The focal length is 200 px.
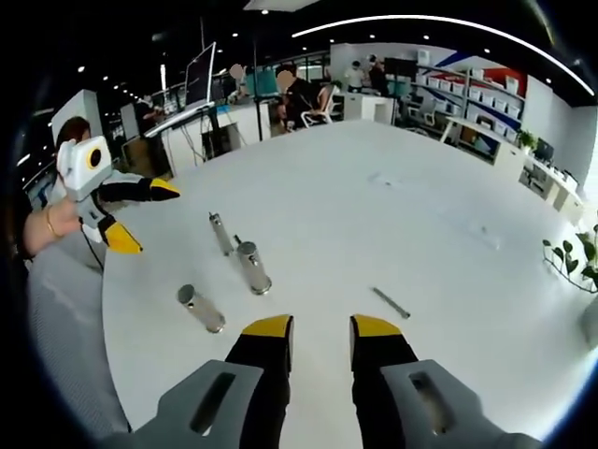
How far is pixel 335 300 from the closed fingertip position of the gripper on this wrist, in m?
0.080

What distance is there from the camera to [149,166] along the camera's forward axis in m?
2.448

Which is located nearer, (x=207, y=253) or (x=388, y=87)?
(x=207, y=253)

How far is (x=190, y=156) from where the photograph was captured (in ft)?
5.270

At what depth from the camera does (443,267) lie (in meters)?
0.221

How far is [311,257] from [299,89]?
7.232 feet

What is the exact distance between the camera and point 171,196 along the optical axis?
21.5 cm

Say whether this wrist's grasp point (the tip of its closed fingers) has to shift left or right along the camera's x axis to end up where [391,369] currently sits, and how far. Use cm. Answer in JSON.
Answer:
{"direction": "right", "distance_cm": 2.5}

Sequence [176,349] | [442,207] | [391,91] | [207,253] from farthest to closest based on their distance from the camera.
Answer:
[391,91] → [442,207] → [207,253] → [176,349]

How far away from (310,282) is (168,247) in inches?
9.46

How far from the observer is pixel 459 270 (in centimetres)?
21.2

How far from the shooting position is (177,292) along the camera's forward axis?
204 millimetres

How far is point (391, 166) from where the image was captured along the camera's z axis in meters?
0.452

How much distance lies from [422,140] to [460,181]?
36.5 cm

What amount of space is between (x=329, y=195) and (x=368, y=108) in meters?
3.399

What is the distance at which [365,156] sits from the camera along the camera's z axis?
19.64 inches

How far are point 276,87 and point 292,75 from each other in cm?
45.1

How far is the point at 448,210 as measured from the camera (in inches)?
12.26

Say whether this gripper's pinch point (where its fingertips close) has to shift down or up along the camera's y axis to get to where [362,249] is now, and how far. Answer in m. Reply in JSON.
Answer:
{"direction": "up", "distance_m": 0.034}

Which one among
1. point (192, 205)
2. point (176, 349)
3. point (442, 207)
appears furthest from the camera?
point (192, 205)

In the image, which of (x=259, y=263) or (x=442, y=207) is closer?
(x=259, y=263)

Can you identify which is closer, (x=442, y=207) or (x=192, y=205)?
(x=442, y=207)

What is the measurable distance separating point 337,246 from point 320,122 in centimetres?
228.9

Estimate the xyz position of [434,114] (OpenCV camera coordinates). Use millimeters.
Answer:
(2909, -2678, 3433)

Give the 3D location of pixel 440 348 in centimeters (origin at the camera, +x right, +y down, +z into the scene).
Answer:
(13.4, 12.4, 14.3)

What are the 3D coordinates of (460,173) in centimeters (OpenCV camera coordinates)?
(44.1, -16.1, 44.6)

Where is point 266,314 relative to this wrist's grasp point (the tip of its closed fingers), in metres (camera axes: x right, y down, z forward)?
(-0.050, 0.028, 0.064)
